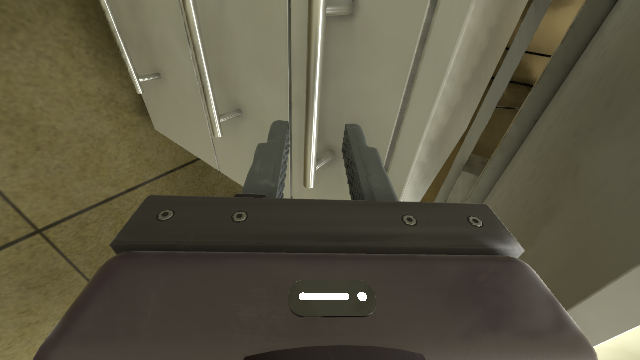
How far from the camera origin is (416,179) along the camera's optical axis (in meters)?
0.26

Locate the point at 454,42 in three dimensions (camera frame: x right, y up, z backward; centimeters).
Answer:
(8.4, 8.6, -15.4)

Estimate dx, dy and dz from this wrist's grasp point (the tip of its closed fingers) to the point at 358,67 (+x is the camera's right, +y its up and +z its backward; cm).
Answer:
(3.4, 6.2, -3.8)

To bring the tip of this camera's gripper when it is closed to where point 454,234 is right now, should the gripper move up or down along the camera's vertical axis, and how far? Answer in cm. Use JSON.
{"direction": "down", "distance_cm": 4.5}

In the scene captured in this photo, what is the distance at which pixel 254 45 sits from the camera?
0.839 ft

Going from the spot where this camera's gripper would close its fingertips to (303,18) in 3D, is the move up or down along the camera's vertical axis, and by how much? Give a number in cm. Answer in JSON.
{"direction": "up", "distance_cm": 10.8}

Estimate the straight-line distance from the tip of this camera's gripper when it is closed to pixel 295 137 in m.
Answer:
0.13

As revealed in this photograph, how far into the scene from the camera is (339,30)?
0.19m

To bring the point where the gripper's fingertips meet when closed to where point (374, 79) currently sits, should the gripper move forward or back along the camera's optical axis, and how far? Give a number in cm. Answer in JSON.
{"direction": "forward", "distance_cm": 3.5}

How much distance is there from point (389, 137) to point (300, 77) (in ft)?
0.34

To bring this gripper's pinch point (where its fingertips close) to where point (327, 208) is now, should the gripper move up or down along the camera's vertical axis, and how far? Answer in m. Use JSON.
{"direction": "down", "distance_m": 0.038}

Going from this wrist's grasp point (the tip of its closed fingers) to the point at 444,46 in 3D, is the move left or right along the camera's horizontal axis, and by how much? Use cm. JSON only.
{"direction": "right", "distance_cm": 8.2}

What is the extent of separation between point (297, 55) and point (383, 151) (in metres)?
0.12

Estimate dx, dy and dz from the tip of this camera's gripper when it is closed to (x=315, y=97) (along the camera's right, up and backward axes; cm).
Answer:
(-0.1, 3.4, -2.7)

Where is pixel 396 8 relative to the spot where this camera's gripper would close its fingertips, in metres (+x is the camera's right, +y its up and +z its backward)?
(0.053, 0.085, -0.003)

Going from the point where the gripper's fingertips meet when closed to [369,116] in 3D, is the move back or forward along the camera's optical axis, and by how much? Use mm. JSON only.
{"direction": "forward", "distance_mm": 53}

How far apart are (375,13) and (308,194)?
209mm

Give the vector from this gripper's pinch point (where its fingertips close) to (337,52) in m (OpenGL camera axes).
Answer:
(0.017, 0.077, -0.043)

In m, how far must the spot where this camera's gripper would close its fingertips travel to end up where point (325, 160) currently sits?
0.09

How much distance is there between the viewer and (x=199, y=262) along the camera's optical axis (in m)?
0.06
